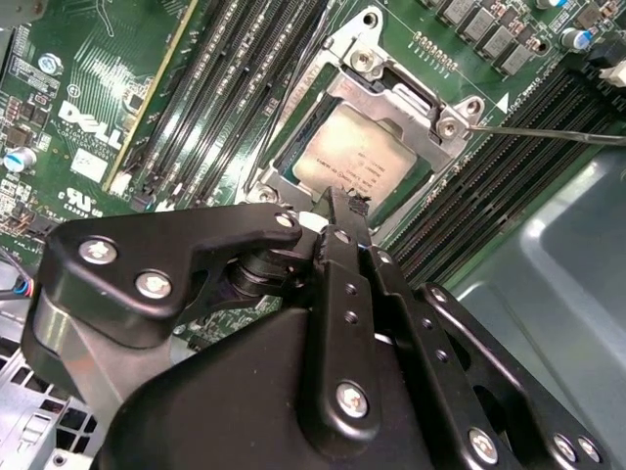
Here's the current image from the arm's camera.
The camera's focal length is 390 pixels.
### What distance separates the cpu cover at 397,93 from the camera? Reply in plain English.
From the viewpoint of this photo, the cpu cover at 397,93 is 151 mm away.

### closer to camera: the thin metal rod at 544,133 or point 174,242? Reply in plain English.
When the thin metal rod at 544,133 and point 174,242 are compared by distance to the camera, the closer is point 174,242.

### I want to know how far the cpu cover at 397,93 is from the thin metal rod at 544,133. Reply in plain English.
The cpu cover at 397,93 and the thin metal rod at 544,133 sit about 54 mm from each other.

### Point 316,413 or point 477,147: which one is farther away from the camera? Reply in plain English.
For point 316,413 versus point 477,147, the deeper object is point 477,147.

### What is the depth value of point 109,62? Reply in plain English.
The distance between the lens and point 109,62 is 149 mm.

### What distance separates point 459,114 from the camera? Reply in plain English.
Seen from the camera, point 459,114 lies at a depth of 158 mm.

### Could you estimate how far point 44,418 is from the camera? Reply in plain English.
Looking through the camera, point 44,418 is about 211 mm away.

